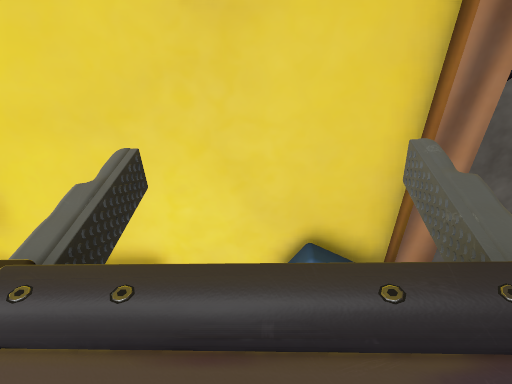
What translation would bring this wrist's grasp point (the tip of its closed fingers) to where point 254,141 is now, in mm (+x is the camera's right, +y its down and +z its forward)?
(-8, -46, 271)

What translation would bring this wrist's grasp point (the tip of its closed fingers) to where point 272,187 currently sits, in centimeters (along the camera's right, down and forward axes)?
(1.4, 0.6, 31.2)

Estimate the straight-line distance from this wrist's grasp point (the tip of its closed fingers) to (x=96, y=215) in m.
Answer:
0.073

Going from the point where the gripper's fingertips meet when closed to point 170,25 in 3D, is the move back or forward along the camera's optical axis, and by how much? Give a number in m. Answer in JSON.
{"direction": "forward", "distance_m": 0.194}

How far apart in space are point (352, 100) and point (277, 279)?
363 millimetres

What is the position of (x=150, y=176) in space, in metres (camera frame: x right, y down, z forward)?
(-0.128, -0.019, 0.464)

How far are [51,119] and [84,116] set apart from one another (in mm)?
37

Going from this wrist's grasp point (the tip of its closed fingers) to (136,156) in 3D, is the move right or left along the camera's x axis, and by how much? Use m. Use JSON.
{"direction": "left", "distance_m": 0.056}

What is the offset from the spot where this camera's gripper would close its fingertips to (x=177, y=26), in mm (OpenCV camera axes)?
(-80, -143, 195)

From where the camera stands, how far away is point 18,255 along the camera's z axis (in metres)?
0.105

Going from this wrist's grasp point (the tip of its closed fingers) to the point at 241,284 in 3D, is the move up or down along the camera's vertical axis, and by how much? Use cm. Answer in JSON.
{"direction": "down", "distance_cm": 2.9}

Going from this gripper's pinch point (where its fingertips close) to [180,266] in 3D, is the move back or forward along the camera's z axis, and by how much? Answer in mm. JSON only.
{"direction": "back", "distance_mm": 84}

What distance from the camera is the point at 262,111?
0.412 m

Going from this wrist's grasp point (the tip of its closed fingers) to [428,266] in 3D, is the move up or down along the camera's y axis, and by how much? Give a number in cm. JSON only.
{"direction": "down", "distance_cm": 2.6}

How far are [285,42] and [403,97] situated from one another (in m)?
0.139

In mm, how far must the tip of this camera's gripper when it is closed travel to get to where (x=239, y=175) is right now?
302

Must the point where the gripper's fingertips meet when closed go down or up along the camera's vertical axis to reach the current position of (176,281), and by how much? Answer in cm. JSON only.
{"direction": "down", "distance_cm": 2.9}

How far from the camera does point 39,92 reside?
39.7cm

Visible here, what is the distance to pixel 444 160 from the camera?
0.136m

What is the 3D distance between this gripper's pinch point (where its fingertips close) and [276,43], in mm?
243
